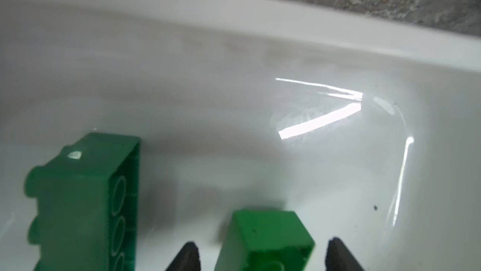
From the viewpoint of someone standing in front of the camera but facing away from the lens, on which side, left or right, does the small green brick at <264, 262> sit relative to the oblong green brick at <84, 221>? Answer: right
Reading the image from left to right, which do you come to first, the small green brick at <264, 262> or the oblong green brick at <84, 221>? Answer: the oblong green brick
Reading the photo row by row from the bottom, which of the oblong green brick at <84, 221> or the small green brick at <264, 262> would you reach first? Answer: the small green brick
